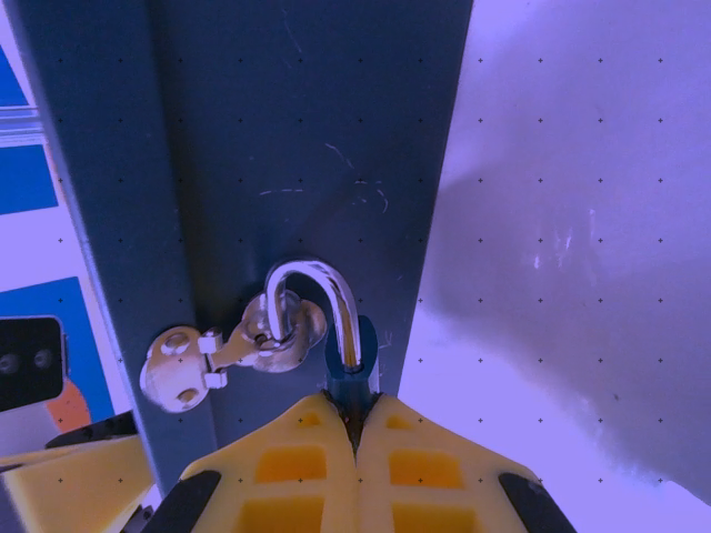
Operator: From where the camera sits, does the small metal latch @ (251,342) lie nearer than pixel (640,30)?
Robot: nope
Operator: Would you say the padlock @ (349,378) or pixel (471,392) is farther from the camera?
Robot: Farther: pixel (471,392)
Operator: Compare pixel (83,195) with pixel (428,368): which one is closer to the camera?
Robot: Pixel (83,195) is nearer the lens.
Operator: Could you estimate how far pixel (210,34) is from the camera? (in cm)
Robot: I'd estimate 6.4 centimetres.
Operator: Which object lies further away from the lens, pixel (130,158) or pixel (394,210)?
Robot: That's pixel (394,210).
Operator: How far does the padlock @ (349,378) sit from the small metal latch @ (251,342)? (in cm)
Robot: Around 2.2 centimetres.
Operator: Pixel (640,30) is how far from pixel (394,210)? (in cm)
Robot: The distance is about 5.5 centimetres.
